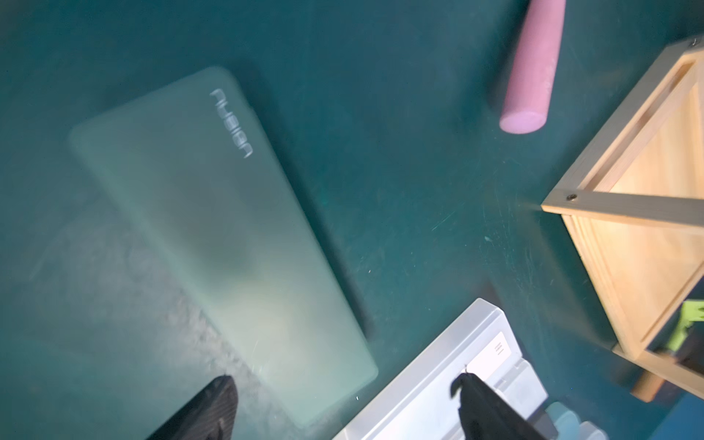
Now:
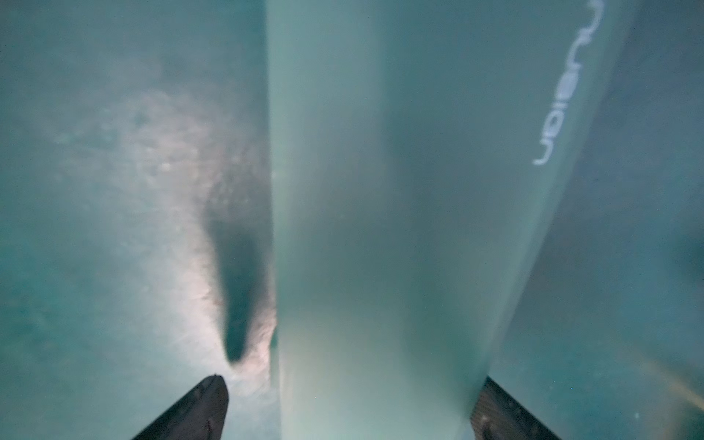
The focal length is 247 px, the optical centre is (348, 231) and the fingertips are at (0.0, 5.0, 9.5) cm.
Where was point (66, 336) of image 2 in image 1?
[94, 389]
